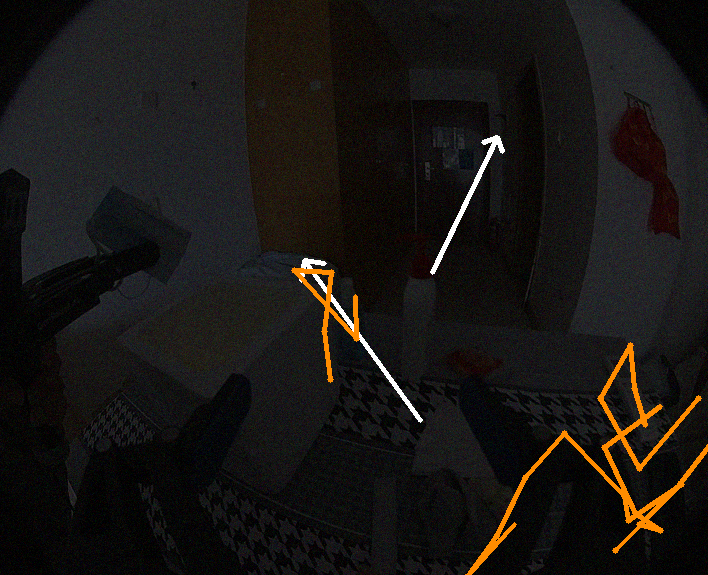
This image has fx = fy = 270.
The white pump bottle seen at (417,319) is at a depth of 12.8 inches.
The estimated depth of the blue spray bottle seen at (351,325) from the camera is 15.9 inches.
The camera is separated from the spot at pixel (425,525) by 7.0 inches.
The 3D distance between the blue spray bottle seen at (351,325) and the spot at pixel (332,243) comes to 44.5 inches.
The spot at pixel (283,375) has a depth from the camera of 8.5 inches.
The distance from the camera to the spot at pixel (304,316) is 9.4 inches.
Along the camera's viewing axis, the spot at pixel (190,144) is 38.7 inches out.
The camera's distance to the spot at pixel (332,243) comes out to 57.9 inches.
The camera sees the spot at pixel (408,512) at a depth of 7.8 inches.
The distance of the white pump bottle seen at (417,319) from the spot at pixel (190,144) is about 53.2 inches.
